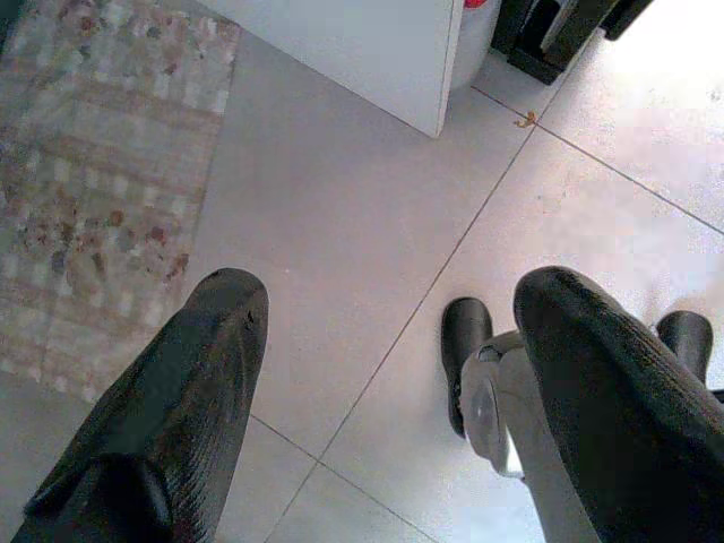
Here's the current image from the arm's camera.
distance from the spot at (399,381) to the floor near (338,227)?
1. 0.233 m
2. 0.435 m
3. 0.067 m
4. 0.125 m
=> 1
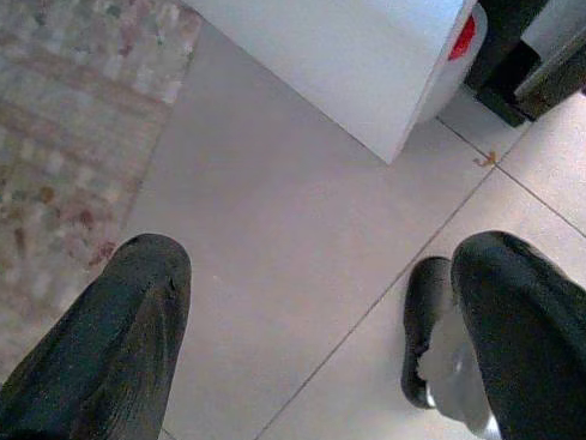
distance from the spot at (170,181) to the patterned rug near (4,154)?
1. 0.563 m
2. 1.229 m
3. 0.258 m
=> 3
